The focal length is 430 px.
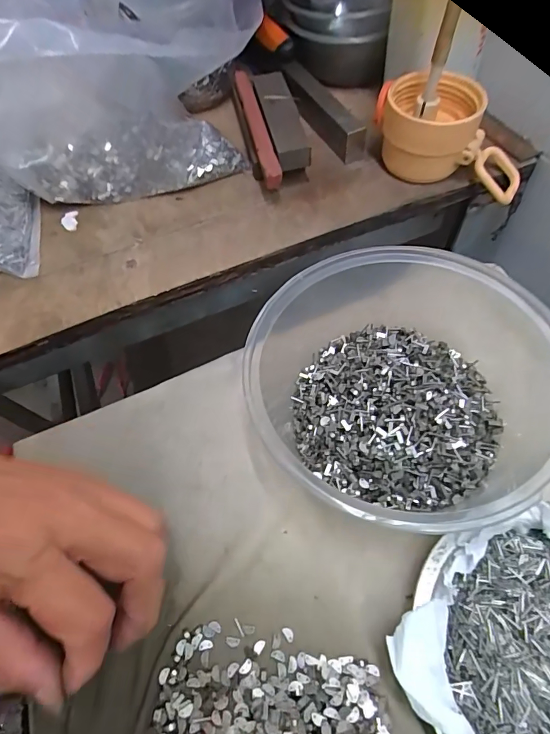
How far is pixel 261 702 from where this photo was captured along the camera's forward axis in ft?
0.607

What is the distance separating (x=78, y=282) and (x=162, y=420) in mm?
113

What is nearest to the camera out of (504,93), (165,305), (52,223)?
(165,305)

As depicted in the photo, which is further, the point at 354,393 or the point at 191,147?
the point at 191,147

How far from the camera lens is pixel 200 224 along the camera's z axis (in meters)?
0.312

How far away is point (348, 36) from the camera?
0.339 m

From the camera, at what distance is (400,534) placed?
221 millimetres

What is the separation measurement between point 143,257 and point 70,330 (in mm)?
71

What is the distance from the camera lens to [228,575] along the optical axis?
0.699 feet

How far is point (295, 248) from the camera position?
302 millimetres

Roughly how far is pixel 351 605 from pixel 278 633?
0.036 metres

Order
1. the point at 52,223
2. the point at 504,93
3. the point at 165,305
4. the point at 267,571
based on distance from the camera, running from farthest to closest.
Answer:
the point at 504,93 > the point at 52,223 > the point at 165,305 > the point at 267,571

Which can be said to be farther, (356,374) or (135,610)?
(356,374)

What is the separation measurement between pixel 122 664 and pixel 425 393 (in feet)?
0.630

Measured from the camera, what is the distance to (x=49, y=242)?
31.6cm

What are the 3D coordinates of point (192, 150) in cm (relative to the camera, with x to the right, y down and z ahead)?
(-6.3, -16.5, 32.9)

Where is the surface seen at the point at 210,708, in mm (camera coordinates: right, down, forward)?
(-28, 148, 186)

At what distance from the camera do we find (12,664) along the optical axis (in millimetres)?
166

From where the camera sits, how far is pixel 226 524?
0.226m

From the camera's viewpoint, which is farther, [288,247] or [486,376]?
[288,247]

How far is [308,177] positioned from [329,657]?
0.307 meters

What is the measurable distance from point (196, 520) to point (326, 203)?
0.750ft

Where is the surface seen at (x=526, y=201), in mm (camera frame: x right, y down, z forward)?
(200, -132, 344)
